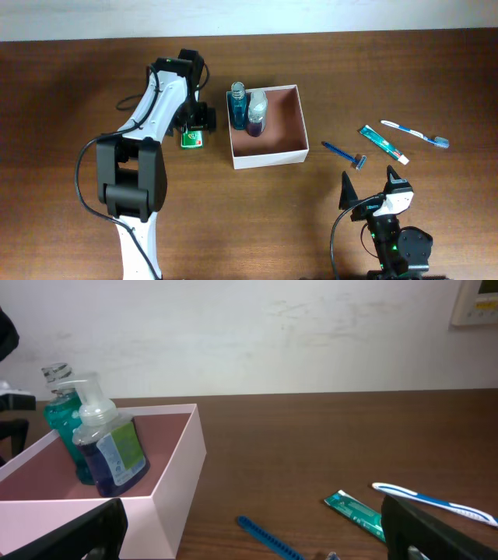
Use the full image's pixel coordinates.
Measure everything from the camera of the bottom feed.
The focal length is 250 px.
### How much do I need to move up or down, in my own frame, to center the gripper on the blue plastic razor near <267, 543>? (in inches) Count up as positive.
-6

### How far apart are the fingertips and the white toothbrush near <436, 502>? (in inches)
12

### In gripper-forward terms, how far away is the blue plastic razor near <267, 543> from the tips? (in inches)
5

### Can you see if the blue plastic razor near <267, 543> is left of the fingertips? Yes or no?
No

